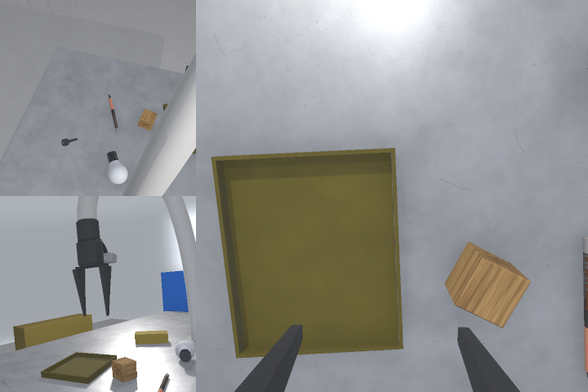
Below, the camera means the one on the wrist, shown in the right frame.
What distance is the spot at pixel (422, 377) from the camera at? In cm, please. 29.5 centimetres
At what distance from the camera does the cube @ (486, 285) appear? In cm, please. 24.2 centimetres
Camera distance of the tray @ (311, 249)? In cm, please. 27.1 centimetres
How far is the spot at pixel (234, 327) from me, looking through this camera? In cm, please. 26.6 centimetres
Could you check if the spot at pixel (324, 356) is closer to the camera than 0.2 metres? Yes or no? no
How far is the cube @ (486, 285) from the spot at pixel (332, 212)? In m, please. 0.125 metres
